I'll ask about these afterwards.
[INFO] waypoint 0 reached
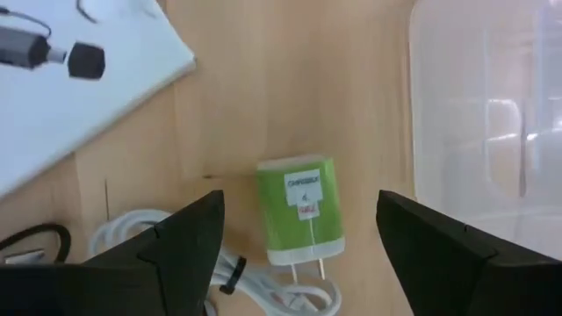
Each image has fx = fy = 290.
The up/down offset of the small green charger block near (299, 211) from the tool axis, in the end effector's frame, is 0.9 centimetres down.
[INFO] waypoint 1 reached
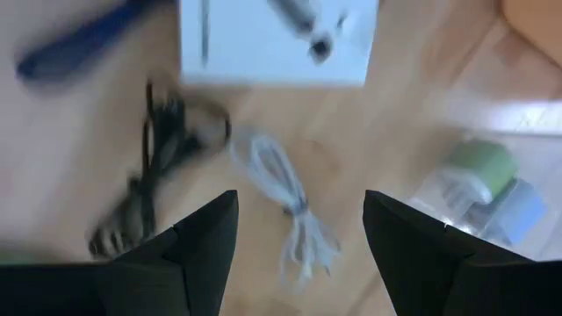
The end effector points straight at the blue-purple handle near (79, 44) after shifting 11.5 centimetres left and 6.0 centimetres up.
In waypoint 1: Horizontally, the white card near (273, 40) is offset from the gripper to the left.
